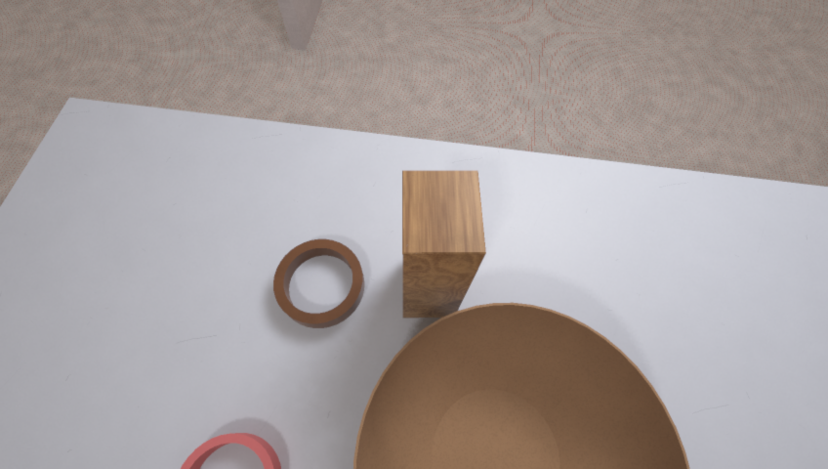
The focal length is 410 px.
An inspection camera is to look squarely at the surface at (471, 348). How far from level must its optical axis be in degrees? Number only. 41
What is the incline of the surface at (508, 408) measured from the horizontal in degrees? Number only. 0
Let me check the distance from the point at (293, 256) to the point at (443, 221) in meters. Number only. 0.234
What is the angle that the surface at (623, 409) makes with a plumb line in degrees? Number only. 28
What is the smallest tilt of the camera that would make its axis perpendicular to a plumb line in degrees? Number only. 65
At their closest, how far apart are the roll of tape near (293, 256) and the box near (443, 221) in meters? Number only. 0.045
